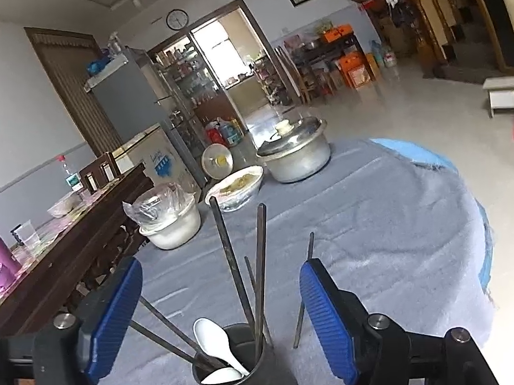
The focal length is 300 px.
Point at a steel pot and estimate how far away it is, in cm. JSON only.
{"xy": [298, 153], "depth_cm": 73.8}
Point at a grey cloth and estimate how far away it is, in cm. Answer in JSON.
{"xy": [399, 228], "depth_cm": 41.1}
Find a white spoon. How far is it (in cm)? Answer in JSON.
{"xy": [227, 374], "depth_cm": 23.1}
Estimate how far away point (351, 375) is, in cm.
6.1
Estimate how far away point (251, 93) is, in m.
5.166
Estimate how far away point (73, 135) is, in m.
2.638
